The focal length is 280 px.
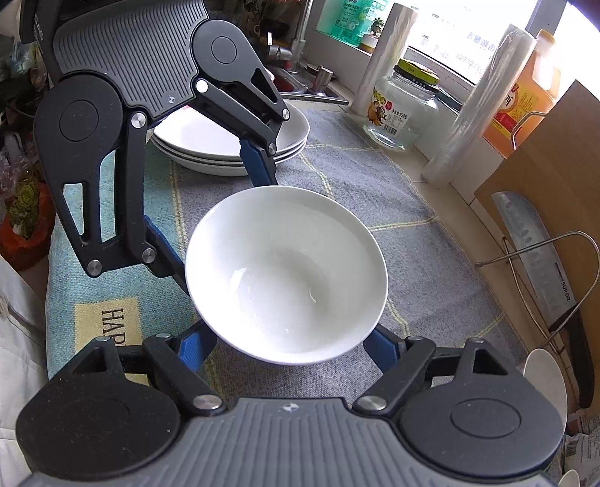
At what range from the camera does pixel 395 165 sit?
1.240 feet

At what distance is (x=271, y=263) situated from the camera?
0.170 m

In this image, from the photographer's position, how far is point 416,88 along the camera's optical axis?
1.115ft

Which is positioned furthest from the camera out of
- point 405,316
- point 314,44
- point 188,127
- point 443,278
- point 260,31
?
point 260,31

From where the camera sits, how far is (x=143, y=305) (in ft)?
0.584

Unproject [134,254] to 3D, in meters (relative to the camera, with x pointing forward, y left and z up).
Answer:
(0.113, 0.071, 0.001)

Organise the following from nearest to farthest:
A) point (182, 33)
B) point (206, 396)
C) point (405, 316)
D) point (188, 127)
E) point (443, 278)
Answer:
point (206, 396) → point (182, 33) → point (405, 316) → point (443, 278) → point (188, 127)

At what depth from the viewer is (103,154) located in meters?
0.090

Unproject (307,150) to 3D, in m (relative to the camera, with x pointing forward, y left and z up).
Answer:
(0.343, -0.023, 0.138)

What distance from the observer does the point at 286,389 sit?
0.170 m

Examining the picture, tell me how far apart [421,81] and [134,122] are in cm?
41.1

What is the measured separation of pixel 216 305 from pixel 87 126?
0.330ft

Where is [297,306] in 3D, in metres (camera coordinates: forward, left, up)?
(0.160, -0.004, -0.029)

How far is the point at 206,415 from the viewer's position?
0.052 meters

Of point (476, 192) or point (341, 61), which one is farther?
point (341, 61)

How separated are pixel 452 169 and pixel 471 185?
0.193 ft

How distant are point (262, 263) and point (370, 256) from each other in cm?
6.4

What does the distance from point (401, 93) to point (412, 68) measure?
0.046m

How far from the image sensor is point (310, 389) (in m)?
0.173

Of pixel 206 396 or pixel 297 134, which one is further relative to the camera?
pixel 297 134

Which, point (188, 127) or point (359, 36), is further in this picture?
point (359, 36)

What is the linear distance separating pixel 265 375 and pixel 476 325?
22.3 cm

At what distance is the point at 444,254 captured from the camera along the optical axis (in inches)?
11.50
